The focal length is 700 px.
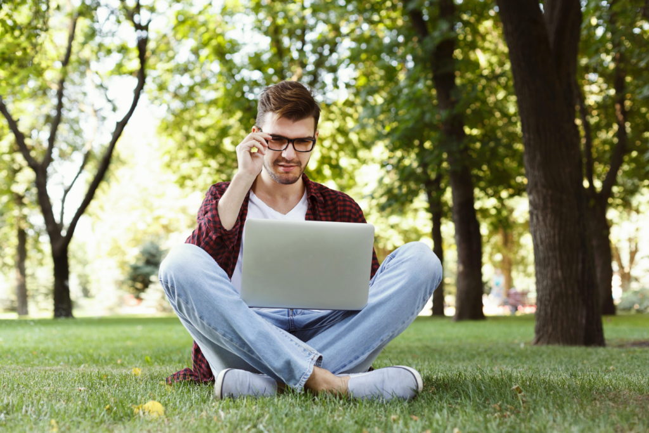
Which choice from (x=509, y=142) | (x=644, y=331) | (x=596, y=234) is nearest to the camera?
(x=644, y=331)

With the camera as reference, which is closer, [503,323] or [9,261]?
[503,323]

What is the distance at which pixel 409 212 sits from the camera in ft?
76.3

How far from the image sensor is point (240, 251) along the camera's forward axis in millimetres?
3314

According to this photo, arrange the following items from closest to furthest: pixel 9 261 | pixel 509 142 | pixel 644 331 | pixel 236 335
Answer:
pixel 236 335, pixel 644 331, pixel 509 142, pixel 9 261

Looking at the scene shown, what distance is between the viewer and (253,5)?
51.3ft

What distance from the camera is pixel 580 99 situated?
1464cm

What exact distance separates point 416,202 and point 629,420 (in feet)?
69.2

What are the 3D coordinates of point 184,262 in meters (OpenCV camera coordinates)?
(-0.58, 0.19, 2.90)

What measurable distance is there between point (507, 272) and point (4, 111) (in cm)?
2508

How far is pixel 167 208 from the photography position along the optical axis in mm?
31156

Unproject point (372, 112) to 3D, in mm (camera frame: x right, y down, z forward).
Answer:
(913, -1984, 13406)

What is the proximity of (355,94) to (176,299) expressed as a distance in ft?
44.6

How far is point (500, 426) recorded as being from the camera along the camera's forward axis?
2.23 meters

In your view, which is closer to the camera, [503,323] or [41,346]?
[41,346]

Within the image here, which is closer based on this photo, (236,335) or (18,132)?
(236,335)

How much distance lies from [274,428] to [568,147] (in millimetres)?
6028

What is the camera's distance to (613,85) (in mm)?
15625

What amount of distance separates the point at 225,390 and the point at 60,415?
66cm

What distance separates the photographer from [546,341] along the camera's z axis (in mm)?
7520

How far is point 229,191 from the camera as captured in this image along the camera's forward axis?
3180mm

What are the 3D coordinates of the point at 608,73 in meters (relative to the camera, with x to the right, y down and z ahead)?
(6.27, -3.15, 15.49)

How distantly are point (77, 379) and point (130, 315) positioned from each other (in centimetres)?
2184
